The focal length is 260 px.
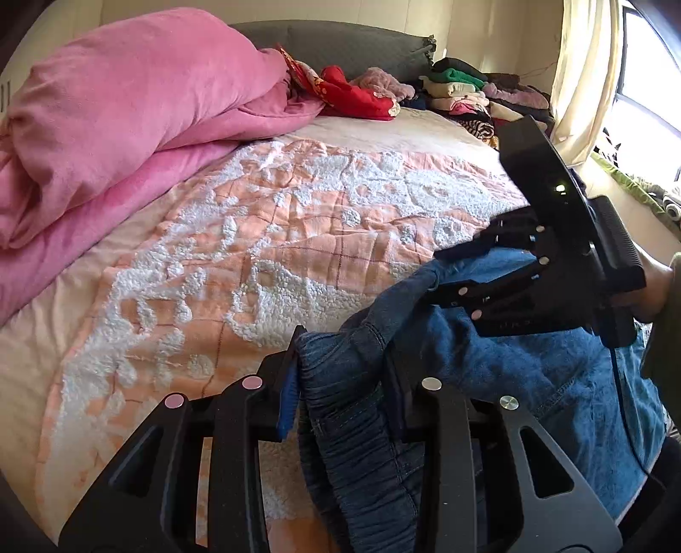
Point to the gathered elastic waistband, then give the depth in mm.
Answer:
(349, 430), 125 mm

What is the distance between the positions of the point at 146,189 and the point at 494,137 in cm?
177.3

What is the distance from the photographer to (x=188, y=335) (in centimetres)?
16.1

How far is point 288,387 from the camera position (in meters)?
0.081

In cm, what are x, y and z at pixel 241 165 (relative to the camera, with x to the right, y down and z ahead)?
(-16.0, -17.3, 38.3)

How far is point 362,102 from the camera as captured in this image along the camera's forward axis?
766mm

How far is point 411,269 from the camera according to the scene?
23.4 centimetres

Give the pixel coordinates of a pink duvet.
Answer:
(127, 119)

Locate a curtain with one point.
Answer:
(583, 72)

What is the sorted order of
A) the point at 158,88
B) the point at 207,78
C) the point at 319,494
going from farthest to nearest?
the point at 207,78 > the point at 158,88 > the point at 319,494

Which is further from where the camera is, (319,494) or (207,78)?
(207,78)

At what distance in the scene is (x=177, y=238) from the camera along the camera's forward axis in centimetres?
23.0

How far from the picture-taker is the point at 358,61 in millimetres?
1379

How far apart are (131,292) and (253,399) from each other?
0.183 meters

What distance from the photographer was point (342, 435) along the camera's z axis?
0.124 meters

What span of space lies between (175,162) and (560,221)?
46.7 cm

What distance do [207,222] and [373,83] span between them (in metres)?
1.475

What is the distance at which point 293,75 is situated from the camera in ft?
2.610

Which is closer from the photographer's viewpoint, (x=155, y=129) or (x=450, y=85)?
(x=155, y=129)

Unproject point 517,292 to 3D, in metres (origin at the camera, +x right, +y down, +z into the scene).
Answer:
(0.108, 0.013, 0.133)
